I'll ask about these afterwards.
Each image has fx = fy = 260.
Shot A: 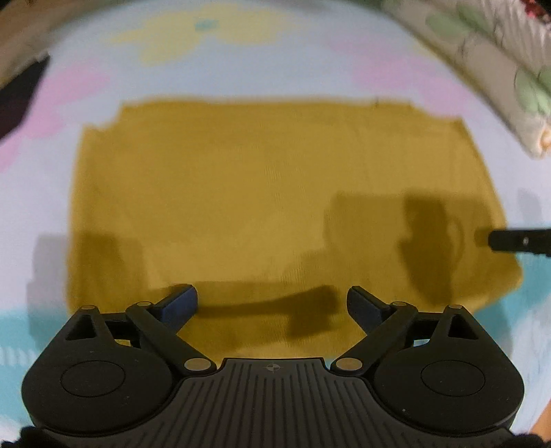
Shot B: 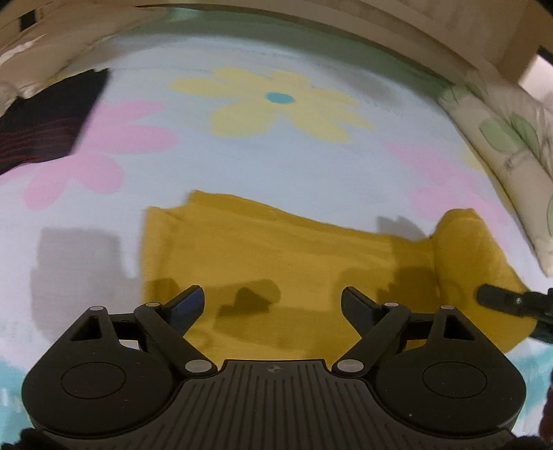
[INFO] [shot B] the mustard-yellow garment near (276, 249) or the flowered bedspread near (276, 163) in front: The mustard-yellow garment
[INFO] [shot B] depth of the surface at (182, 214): 8.5 inches
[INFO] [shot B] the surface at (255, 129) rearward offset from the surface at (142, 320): 9.1 inches
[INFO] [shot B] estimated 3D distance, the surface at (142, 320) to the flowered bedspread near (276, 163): 9.4 inches
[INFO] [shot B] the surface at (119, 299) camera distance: 6.6 inches
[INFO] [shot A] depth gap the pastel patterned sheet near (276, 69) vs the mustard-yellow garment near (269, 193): 3.2 inches
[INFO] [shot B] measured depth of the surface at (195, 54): 16.5 inches
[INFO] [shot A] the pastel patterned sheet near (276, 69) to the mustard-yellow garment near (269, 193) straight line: 7.0 inches
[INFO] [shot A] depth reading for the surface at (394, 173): 7.4 inches
